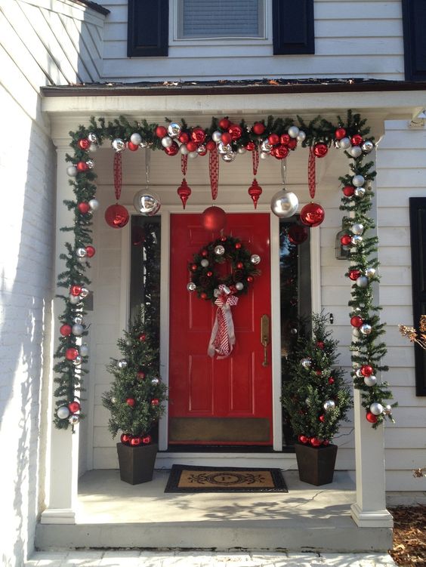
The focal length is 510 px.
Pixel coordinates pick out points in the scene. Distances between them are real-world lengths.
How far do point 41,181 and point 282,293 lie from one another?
7.75 ft

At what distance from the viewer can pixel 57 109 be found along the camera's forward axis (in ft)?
10.9

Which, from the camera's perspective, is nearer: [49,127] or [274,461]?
[49,127]

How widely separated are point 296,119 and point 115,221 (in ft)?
4.76

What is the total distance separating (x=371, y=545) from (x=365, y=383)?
102 centimetres

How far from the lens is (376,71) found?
15.7ft

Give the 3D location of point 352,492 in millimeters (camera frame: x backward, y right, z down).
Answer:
(-3902, 1065, 1598)

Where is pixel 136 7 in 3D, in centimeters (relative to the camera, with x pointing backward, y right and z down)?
(-489, -73, -264)

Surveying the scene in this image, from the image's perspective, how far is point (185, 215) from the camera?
15.8 ft

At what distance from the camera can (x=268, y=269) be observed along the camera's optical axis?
4.75 m

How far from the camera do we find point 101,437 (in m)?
4.54

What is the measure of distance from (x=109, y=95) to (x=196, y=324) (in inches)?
86.7

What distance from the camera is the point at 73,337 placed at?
3.30m

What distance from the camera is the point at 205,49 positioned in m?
4.88

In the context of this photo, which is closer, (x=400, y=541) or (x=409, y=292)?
(x=400, y=541)

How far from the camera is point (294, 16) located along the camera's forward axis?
479 cm

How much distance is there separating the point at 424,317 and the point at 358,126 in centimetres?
143

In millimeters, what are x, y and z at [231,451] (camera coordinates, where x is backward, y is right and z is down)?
(-4508, 163, 1480)

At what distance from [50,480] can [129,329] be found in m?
1.46

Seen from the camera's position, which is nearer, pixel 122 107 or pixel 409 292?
pixel 122 107

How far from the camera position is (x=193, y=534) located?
3.26 metres
